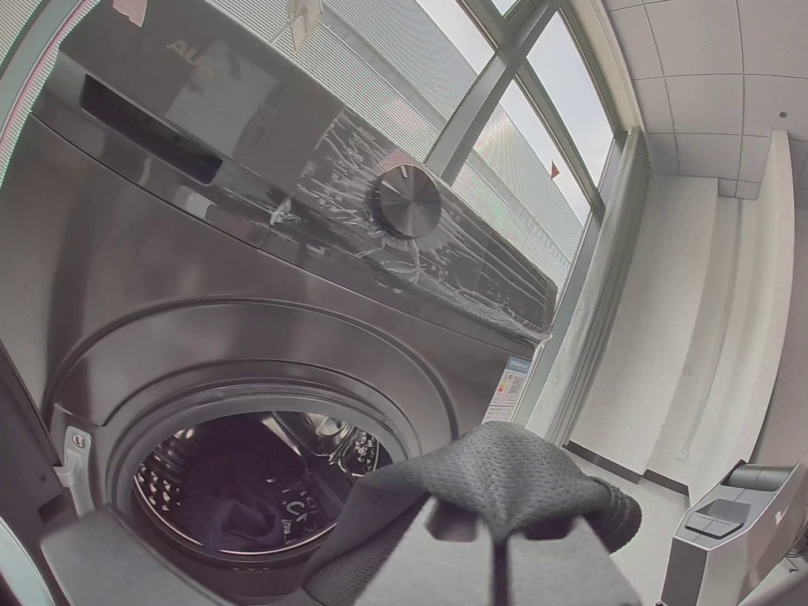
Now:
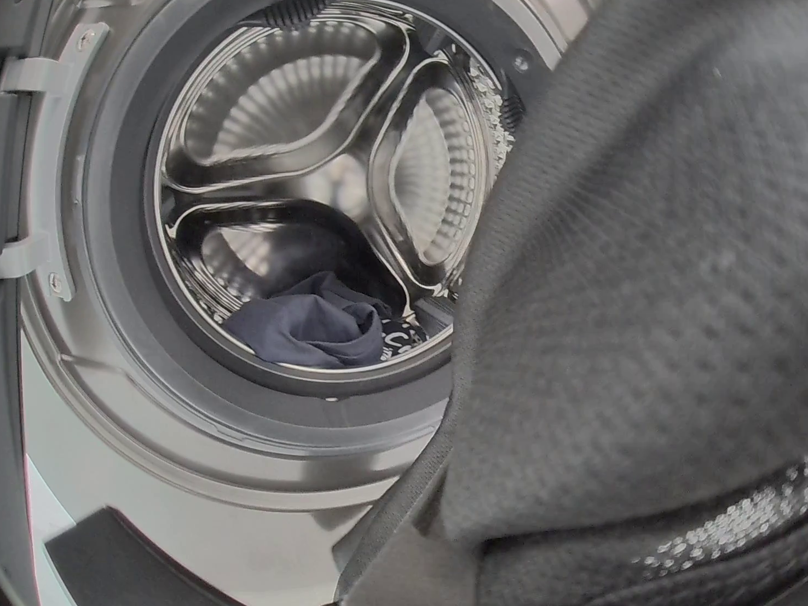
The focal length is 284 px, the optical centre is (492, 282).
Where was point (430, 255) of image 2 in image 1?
[324, 432]
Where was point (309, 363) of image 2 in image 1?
[235, 548]
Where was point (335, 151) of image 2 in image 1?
hidden
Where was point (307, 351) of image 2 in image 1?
[233, 541]
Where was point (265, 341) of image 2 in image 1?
[207, 537]
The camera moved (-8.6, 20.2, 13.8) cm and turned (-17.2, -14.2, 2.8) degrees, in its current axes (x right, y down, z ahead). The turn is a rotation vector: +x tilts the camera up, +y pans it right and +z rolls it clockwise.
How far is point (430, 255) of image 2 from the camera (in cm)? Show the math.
Match in image 1: (324, 432)
Lens distortion: too large to triangulate
Depth ≈ 49.4 cm
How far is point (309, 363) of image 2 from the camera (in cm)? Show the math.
Match in image 1: (235, 548)
Lens distortion: too large to triangulate
Depth ≈ 21.4 cm
